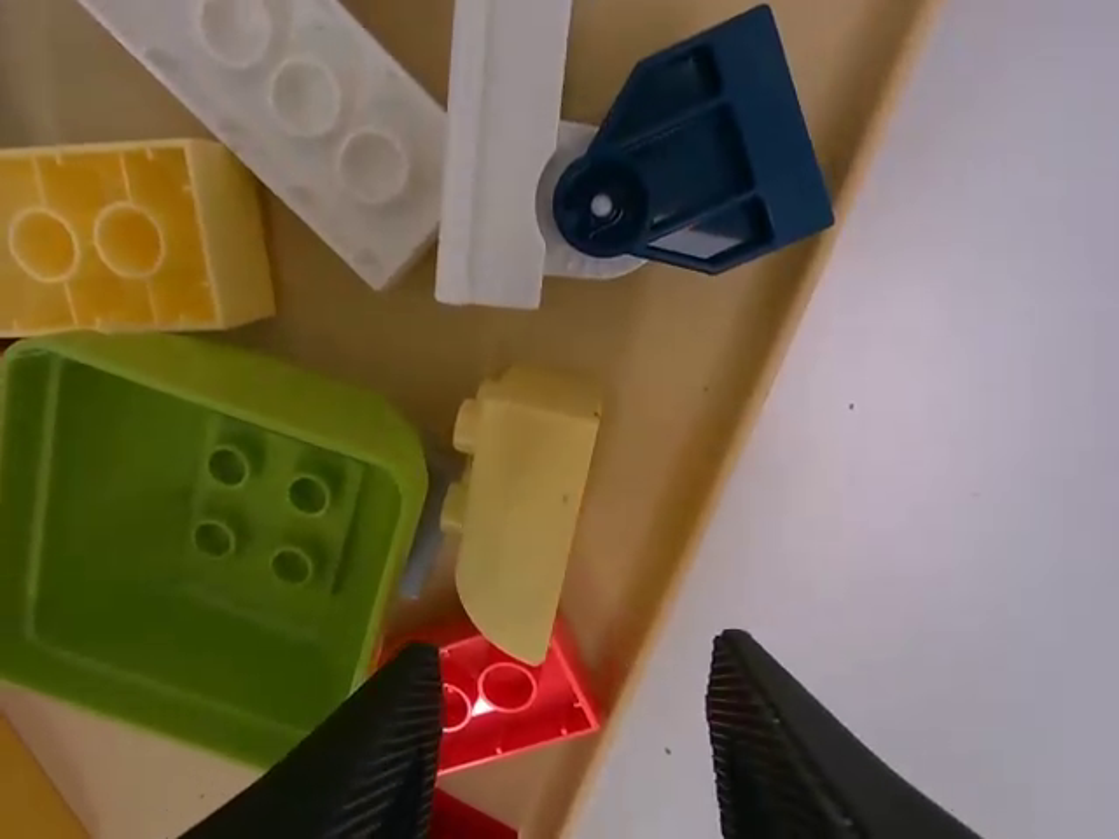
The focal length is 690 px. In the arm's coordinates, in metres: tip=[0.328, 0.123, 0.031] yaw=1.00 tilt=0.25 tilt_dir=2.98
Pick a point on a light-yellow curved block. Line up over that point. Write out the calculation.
Light-yellow curved block: pixel (527, 497)
Going straight down, the gripper lands at: (603, 523)
Offset right in the picture ≈ -0.011 m
Offset up in the picture ≈ 0.017 m
Picture right, in the arm's axes = (cos(yaw), sin(yaw)) = (cos(1.00), sin(1.00)) = (0.540, 0.841)
Picture up, in the arm's axes = (-sin(yaw), cos(yaw)) = (-0.841, 0.540)
Move = offset right * picture right + offset up * picture up = -0.011 * (0.540, 0.841) + 0.017 * (-0.841, 0.540) = (-0.020, 0.000) m
Target = tip + move = (0.328, 0.123) + (-0.020, 0.000) = (0.308, 0.123) m
Distance to move = sqrt((-0.020)^2 + 0.000^2) = 0.02000 m
Lined up to begin with (within 0.02 m)? 0.02000 >= 0.02, so no
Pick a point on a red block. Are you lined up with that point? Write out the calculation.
Red block: pixel (509, 693)
Going straight down, the gripper lands at: (603, 523)
Offset right in the picture ≈ -0.020 m
Offset up in the picture ≈ -0.038 m
Picture right, in the arm's axes = (cos(yaw), sin(yaw)) = (cos(1.00), sin(1.00)) = (0.540, 0.841)
Picture up, in the arm's axes = (-sin(yaw), cos(yaw)) = (-0.841, 0.540)
Move = offset right * picture right + offset up * picture up = -0.020 * (0.540, 0.841) + (-0.038) * (-0.841, 0.540) = (0.021, -0.037) m
Target = tip + move = (0.328, 0.123) + (0.021, -0.037) = (0.349, 0.086) m
Distance to move = sqrt(0.021^2 + (-0.037)^2) = 0.043 m
Lined up (within 0.02 m)? 0.043 >= 0.02, so no
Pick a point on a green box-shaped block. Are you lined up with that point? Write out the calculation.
Green box-shaped block: pixel (200, 526)
Going straight down, the gripper lands at: (603, 523)
Offset right in the picture ≈ -0.078 m
Offset up in the picture ≈ 0.006 m
Picture right, in the arm's axes = (cos(yaw), sin(yaw)) = (cos(1.00), sin(1.00)) = (0.540, 0.841)
Picture up, in the arm's axes = (-sin(yaw), cos(yaw)) = (-0.841, 0.540)
Move = offset right * picture right + offset up * picture up = -0.078 * (0.540, 0.841) + 0.006 * (-0.841, 0.540) = (-0.047, -0.062) m
Target = tip + move = (0.328, 0.123) + (-0.047, -0.062) = (0.281, 0.061) m
Distance to move = sqrt((-0.047)^2 + (-0.062)^2) = 0.078 m
Lined up (within 0.02 m)? 0.078 >= 0.02, so no
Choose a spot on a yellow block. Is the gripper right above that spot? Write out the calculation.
Yellow block: pixel (132, 236)
Going straight down, the gripper lands at: (603, 523)
Offset right in the picture ≈ -0.082 m
Offset up in the picture ≈ 0.061 m
Picture right, in the arm's axes = (cos(yaw), sin(yaw)) = (cos(1.00), sin(1.00)) = (0.540, 0.841)
Picture up, in the arm's axes = (-sin(yaw), cos(yaw)) = (-0.841, 0.540)
Move = offset right * picture right + offset up * picture up = -0.082 * (0.540, 0.841) + 0.061 * (-0.841, 0.540) = (-0.096, -0.036) m
Target = tip + move = (0.328, 0.123) + (-0.096, -0.036) = (0.232, 0.087) m
Distance to move = sqrt((-0.096)^2 + (-0.036)^2) = 0.103 m
Lined up (within 0.02 m)? 0.103 >= 0.02, so no
